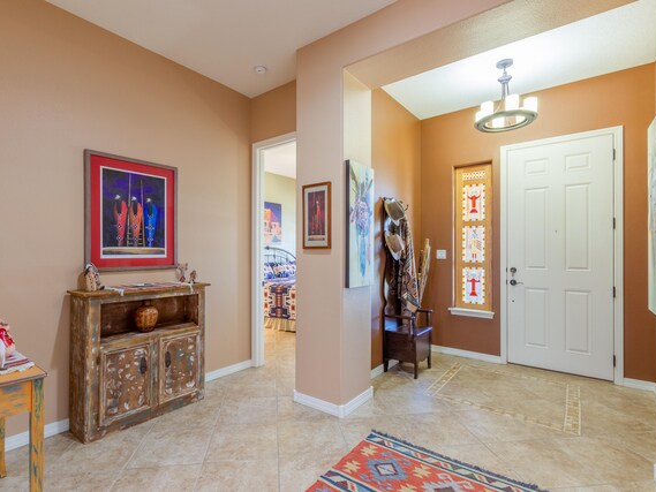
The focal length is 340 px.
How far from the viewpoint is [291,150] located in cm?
578

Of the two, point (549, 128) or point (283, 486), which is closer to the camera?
point (283, 486)

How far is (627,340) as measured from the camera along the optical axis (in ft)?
11.0

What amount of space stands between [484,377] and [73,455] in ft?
11.4

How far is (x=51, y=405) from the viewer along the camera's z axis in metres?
2.22

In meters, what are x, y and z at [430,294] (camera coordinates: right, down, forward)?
(1.31, 0.62, 4.42)

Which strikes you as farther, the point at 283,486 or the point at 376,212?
the point at 376,212

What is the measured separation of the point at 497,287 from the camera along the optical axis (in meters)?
4.01

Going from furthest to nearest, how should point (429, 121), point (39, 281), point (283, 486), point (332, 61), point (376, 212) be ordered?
point (429, 121) > point (376, 212) > point (332, 61) > point (39, 281) > point (283, 486)

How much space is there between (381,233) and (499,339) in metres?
1.87

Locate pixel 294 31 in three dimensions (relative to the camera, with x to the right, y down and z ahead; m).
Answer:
(-0.27, -1.67, 2.62)

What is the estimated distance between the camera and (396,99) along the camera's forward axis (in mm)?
3899

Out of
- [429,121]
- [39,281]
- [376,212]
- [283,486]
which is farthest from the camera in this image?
[429,121]

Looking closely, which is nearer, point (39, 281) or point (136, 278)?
point (39, 281)

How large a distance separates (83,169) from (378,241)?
8.72 feet

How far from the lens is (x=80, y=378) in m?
2.17

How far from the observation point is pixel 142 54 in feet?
9.05

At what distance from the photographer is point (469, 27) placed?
2.16 m

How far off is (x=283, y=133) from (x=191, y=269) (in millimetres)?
1633

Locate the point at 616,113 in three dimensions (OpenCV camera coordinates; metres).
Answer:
(2.76, -1.28, 3.39)

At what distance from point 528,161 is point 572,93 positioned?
744 mm

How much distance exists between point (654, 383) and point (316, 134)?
376cm

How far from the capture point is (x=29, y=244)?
84.1 inches
